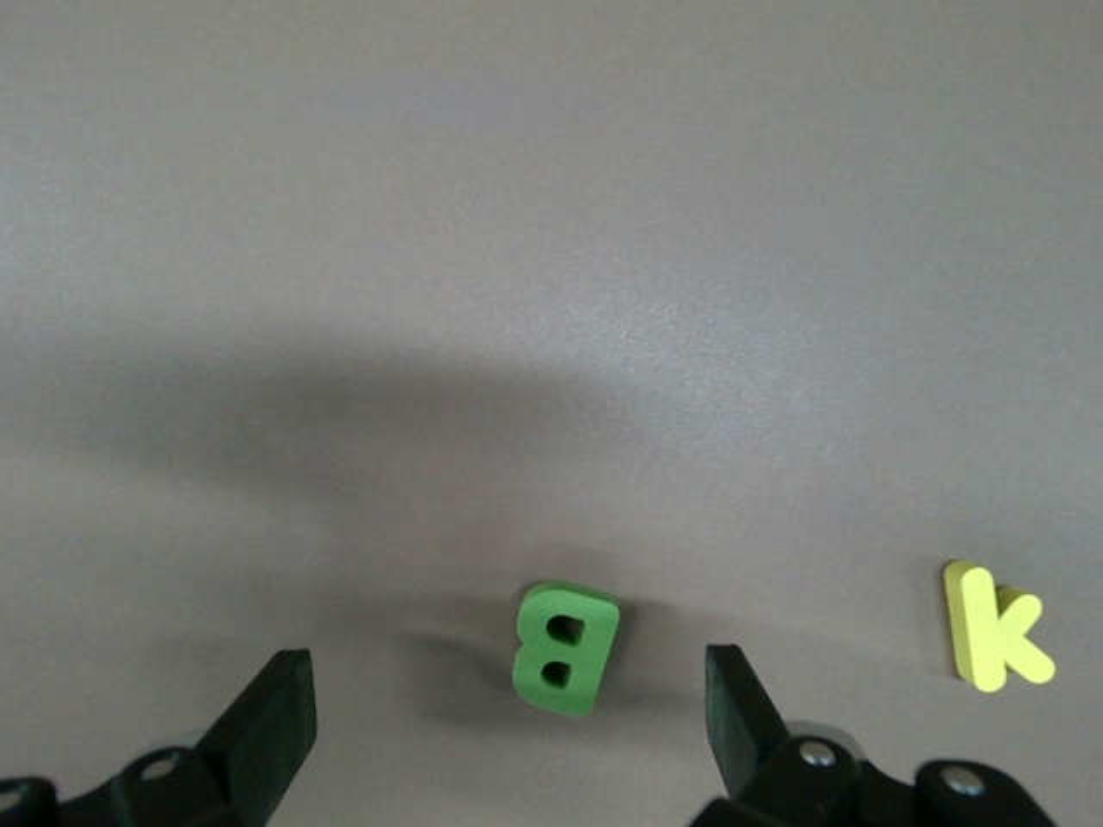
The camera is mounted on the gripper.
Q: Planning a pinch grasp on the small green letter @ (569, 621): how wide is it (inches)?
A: 0.9
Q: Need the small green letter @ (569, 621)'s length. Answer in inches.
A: 1.3
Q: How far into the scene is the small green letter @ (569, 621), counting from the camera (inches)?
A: 6.8
